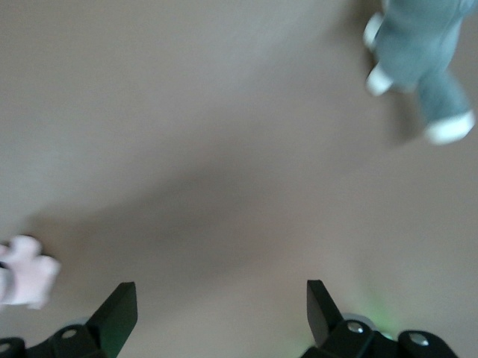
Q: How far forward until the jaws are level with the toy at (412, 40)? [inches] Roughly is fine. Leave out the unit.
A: 9
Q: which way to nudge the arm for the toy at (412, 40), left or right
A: right
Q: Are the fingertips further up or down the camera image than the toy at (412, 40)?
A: down
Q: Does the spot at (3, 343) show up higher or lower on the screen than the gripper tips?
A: lower
